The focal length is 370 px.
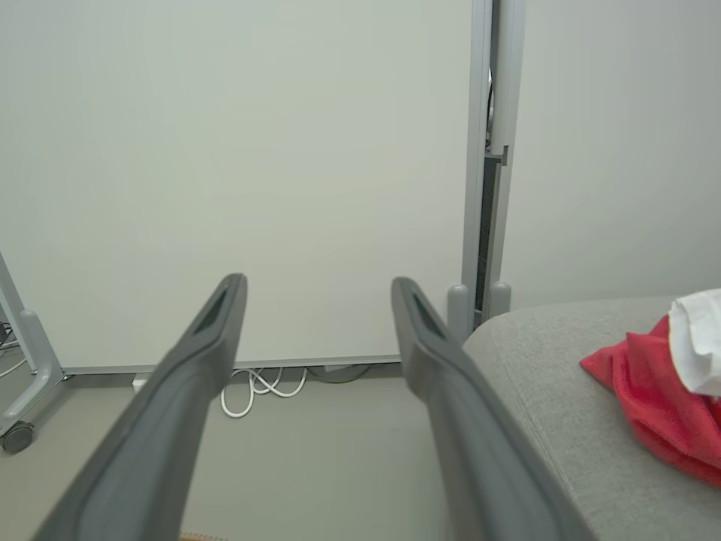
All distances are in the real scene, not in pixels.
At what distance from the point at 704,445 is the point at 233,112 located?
682mm

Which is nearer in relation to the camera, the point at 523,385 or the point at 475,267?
the point at 523,385

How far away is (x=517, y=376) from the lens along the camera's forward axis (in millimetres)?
371

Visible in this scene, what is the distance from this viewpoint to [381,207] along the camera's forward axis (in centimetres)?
68.9

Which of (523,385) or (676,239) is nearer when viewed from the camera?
(523,385)

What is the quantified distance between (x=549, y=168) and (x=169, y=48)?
0.673 meters

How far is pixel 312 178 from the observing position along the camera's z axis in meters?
0.662

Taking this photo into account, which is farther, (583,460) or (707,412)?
(583,460)

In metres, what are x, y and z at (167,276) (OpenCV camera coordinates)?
(-0.405, 0.014, 0.734)

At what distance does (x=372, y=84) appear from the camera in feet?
1.981

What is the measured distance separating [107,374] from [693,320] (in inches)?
44.97

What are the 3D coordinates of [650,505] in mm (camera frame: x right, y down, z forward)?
(177, 143, 234)

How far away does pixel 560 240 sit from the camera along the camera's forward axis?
72.5 centimetres

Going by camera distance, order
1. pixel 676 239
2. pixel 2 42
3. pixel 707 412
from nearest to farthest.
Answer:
pixel 707 412, pixel 2 42, pixel 676 239

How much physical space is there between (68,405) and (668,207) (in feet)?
4.400

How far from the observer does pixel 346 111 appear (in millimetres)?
619

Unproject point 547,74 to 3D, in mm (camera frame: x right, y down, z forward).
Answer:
(295, -311, 605)

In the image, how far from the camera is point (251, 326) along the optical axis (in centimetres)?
78.1

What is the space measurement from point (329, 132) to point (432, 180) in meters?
0.200

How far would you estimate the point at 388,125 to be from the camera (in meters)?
0.631

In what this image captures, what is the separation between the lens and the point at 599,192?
2.253ft

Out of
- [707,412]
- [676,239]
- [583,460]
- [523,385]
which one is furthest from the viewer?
[676,239]

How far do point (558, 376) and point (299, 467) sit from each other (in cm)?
50.4
